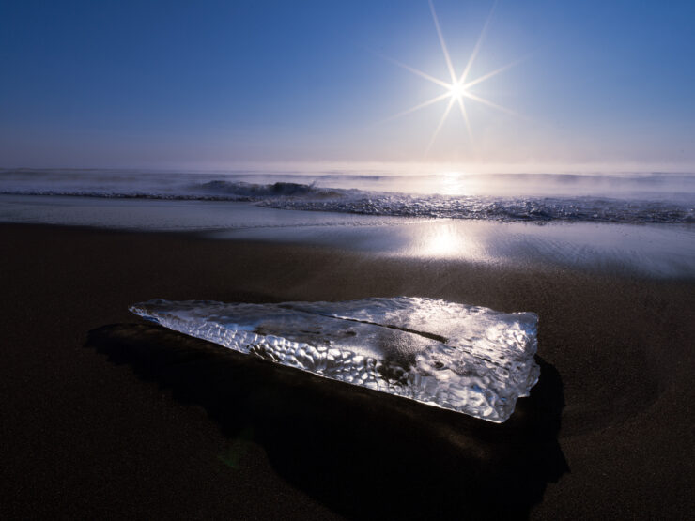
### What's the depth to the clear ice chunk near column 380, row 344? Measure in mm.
682 millimeters

